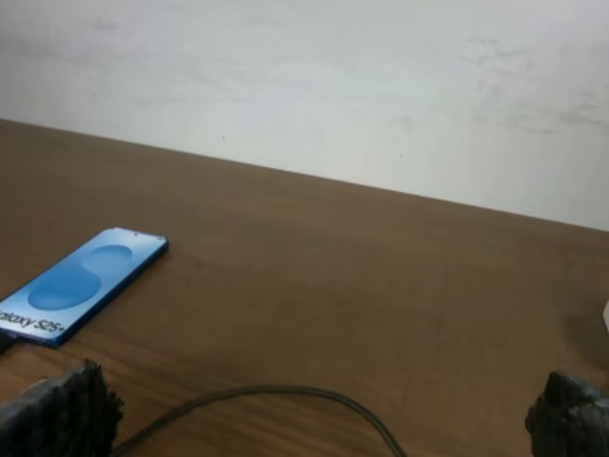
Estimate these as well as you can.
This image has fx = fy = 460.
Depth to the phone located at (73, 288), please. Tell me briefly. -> Approximately 394 millimetres.
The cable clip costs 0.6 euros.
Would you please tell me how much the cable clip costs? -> The cable clip costs 0.6 euros.
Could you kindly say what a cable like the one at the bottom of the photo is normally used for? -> Carrying power or data
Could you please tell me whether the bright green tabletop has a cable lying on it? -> There is a cable lying on it, but the tabletop is brown rather than bright green.
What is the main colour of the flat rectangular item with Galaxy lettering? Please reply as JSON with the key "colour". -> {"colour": "blue"}
